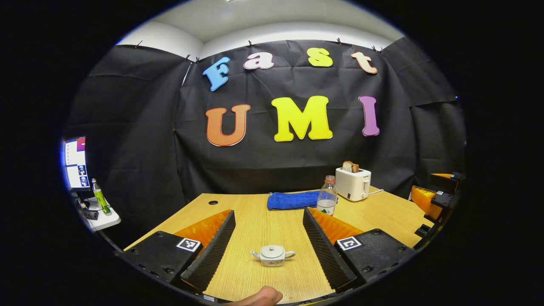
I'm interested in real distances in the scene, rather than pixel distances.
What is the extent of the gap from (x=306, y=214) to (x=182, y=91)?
1.18 metres

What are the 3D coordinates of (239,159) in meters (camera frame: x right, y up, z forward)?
(-0.177, -0.021, 0.765)

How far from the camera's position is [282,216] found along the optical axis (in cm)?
50.0

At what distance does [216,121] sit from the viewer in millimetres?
803

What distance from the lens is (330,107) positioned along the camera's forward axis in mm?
712

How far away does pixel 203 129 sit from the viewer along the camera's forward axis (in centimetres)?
79.9

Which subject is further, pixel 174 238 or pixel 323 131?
pixel 323 131

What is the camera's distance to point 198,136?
787mm

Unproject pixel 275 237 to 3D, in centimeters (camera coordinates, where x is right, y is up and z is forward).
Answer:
(1.6, -29.3, 35.9)

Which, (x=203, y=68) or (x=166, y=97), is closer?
(x=166, y=97)

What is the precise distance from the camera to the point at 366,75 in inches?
23.96

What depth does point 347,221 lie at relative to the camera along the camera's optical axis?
0.39m

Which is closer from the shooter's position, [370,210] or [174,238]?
[174,238]

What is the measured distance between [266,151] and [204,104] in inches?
23.31

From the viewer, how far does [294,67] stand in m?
0.76

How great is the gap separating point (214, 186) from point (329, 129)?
2.660ft

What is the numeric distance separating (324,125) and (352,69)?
22.53 inches

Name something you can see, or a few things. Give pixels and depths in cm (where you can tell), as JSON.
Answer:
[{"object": "white toaster", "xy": [353, 183], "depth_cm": 51.5}, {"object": "green bottle", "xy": [100, 196]}, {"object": "folded blue cloth", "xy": [292, 199], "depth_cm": 59.7}, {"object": "small white teapot", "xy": [272, 255], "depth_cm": 20.6}, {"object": "wooden table", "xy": [263, 221], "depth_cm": 46.6}, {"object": "clear water bottle", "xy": [327, 199]}]
